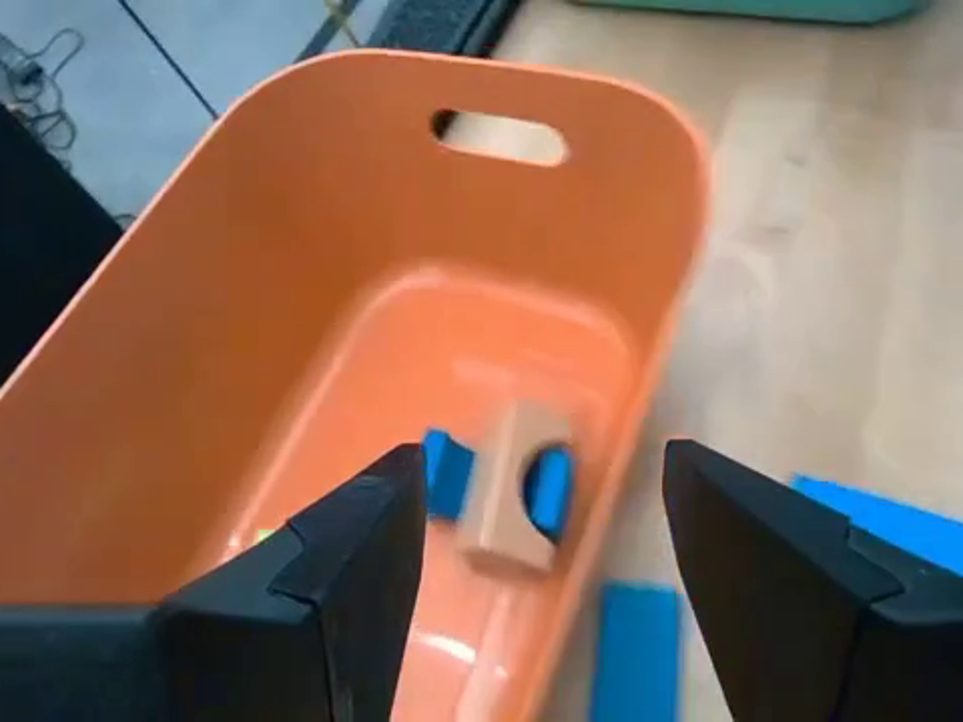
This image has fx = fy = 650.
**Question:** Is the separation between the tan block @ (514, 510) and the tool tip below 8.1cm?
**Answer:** no

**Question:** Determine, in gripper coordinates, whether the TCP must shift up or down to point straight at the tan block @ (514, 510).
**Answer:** down

